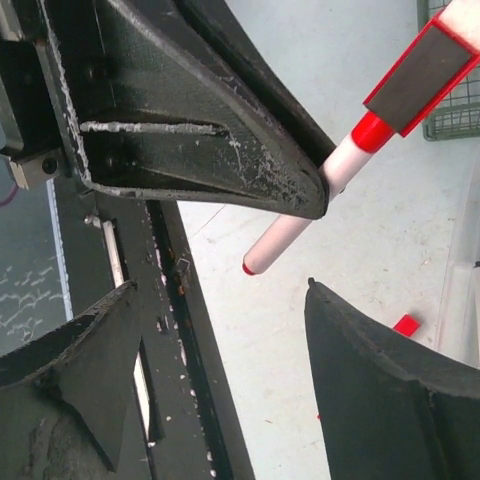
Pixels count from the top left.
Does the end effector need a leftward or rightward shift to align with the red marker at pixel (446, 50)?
Measured against the claw, the red marker at pixel (446, 50) lies right.
